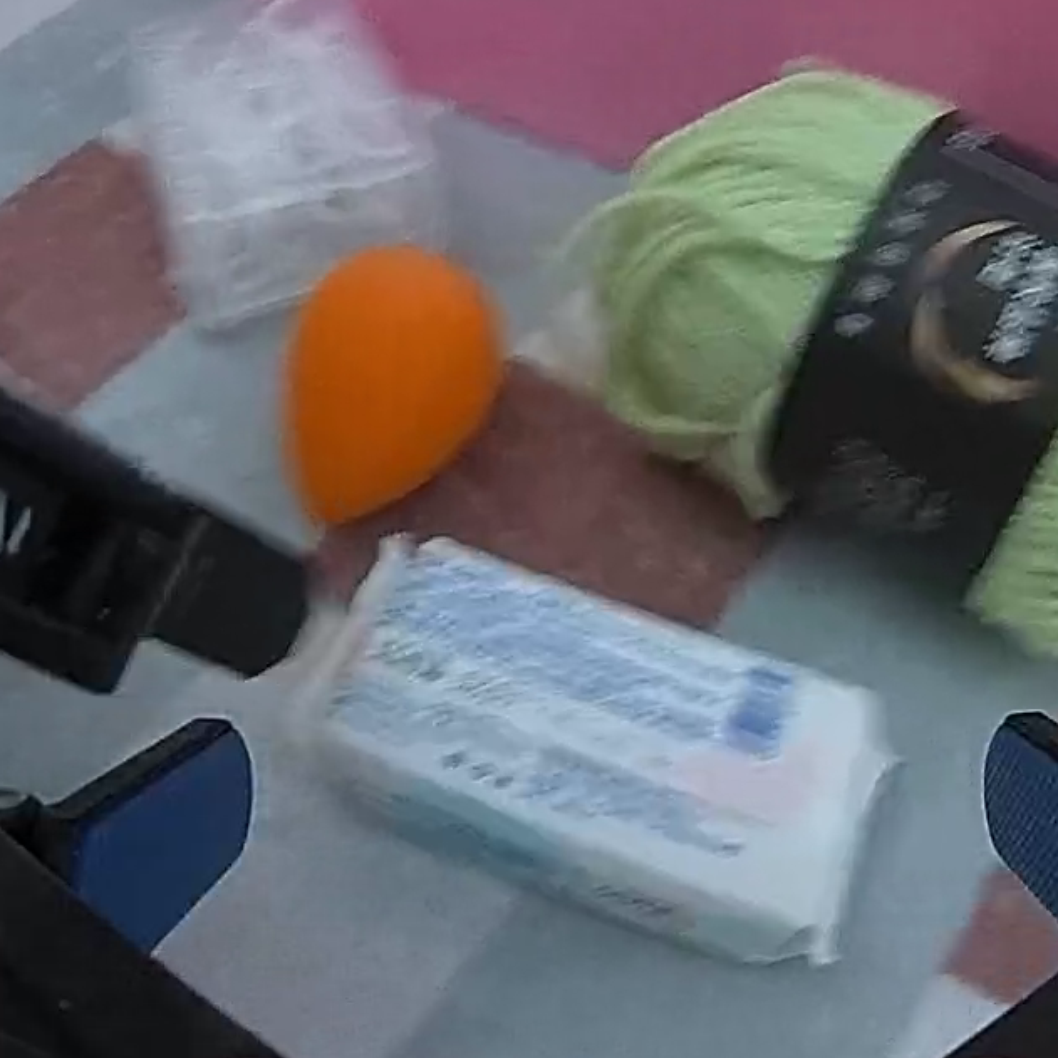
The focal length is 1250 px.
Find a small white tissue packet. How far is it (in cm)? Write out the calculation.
Pixel: (681, 782)
Opposite edges: (330, 657), (860, 847)
Size in pixels = sqrt((860 - 330)**2 + (847 - 657)**2) = 563 px
Real size ~ 8.8 cm
Distance from the camera = focal length * real size / size in pixels = 1250 * 8.8 / 563 = 19.5 cm
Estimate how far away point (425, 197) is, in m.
0.26
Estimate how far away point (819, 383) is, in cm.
19.7
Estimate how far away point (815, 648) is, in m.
0.22
